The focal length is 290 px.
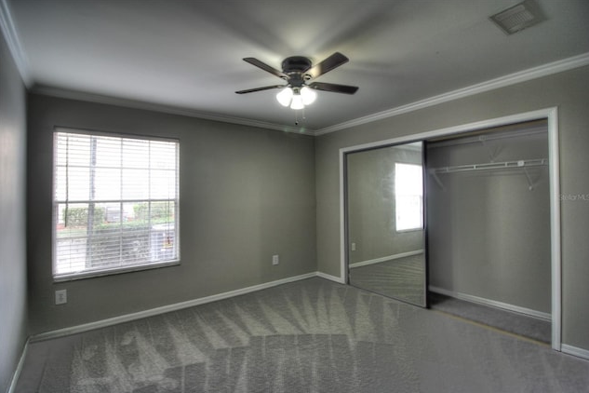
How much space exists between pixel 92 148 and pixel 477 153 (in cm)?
449

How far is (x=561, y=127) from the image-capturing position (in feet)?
8.02

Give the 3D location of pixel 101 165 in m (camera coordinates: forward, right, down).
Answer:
(3.07, -2.07, -0.34)

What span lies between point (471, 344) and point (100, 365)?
10.5 ft

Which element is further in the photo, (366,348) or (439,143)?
(439,143)

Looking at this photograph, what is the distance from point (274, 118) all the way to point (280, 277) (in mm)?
2389

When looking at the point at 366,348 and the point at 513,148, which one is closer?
the point at 366,348

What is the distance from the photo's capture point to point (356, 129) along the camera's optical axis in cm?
420

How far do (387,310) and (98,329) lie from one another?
10.4ft

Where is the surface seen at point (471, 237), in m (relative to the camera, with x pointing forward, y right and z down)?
(3.69, 2.28, 0.53)

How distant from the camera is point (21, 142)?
7.99 feet

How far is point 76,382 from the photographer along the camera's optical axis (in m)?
2.13

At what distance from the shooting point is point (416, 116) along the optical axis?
3.47m

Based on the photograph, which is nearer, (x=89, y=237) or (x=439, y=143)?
(x=89, y=237)

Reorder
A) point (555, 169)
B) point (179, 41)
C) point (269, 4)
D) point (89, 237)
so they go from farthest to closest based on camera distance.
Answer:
point (89, 237)
point (555, 169)
point (179, 41)
point (269, 4)

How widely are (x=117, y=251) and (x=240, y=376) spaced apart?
77.7 inches

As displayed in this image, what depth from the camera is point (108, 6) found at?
1.64 metres

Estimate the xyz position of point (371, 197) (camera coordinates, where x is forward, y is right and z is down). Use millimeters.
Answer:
(4424, 1196, 21)

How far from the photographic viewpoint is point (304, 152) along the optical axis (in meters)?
4.78

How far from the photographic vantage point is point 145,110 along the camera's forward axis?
3329 millimetres

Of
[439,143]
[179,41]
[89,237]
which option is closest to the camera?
[179,41]

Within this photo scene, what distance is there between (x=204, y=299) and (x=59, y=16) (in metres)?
3.13

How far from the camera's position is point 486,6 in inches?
65.7
